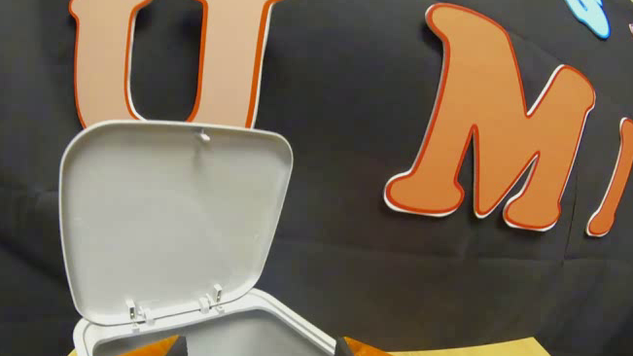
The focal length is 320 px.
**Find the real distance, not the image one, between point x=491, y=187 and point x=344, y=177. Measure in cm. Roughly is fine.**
22

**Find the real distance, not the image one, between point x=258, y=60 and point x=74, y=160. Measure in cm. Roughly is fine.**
23

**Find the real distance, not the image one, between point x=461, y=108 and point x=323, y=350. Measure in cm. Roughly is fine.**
35

